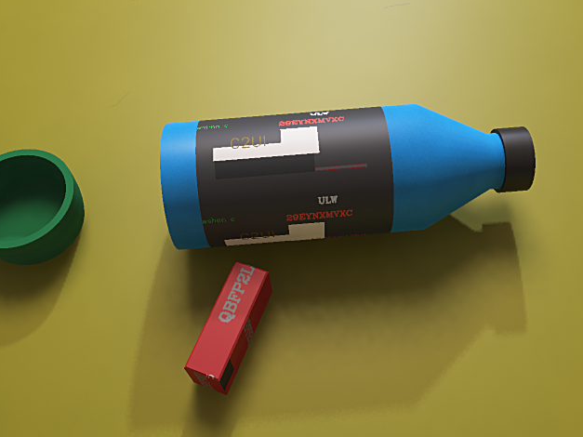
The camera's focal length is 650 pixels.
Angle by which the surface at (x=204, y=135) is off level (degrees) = 14 deg
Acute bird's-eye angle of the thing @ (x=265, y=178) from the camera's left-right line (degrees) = 4 deg
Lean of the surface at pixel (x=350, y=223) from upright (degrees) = 7 deg
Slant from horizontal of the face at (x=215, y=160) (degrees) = 13 deg
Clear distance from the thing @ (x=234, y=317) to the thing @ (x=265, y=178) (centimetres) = 0.9 cm
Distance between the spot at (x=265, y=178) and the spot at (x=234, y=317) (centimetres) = 6.0 cm
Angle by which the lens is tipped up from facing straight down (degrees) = 29 deg
